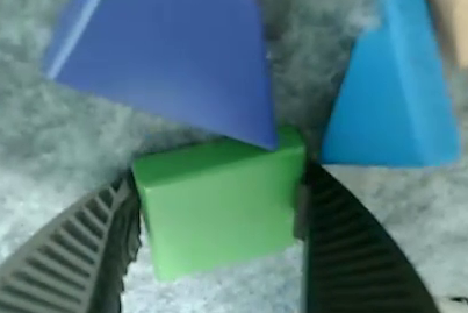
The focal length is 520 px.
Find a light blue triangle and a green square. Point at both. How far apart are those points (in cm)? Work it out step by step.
Light blue triangle: at (391, 80), depth ≈ 9.2 cm
Green square: at (220, 203), depth ≈ 11.0 cm
Gap across the image ≈ 3.8 cm
Depth gap = 11.0 − 9.2 = 1.8 cm
Straight-line distance = √(gap across the image² + depth gap²) = √(3.8² + 1.8²) = 4.2 cm
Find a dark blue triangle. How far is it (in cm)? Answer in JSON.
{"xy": [173, 12], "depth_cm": 7.7}
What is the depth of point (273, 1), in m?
0.090
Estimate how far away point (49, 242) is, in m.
0.095
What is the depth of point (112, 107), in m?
0.098
